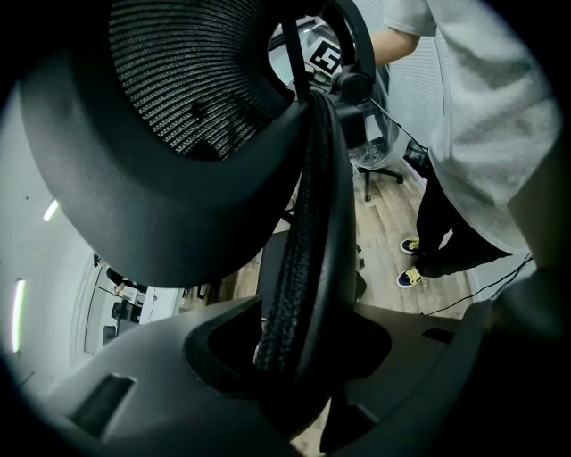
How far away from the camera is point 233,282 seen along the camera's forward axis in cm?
153.8

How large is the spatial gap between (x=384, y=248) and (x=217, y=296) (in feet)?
6.309

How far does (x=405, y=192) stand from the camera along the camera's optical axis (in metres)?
0.942

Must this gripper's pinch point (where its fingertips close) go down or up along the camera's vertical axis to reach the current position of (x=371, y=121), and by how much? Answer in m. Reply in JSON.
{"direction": "up", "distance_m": 0.732}

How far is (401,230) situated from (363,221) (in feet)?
1.040

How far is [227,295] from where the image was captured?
4.820 ft

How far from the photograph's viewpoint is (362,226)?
1.037m

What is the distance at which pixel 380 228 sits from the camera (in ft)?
3.100

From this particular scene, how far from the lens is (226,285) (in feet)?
5.174

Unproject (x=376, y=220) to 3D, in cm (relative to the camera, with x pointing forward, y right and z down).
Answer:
(99.7, 76.0, -7.8)

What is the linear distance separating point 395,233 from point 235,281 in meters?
1.710

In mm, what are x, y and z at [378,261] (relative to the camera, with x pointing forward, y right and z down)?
(849, 681, 230)

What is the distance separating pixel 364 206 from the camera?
3.633 feet

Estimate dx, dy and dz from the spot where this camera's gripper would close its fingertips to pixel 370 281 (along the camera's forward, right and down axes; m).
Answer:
(0.701, 0.589, 0.310)

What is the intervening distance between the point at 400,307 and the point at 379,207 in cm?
79.8

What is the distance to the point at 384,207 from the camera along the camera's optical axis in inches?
39.28

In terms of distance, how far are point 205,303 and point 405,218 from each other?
2.483 metres

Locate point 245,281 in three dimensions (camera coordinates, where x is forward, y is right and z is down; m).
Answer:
(1.441, -0.440, 0.593)

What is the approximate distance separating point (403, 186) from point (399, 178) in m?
0.079

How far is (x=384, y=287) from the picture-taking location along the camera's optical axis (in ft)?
2.436
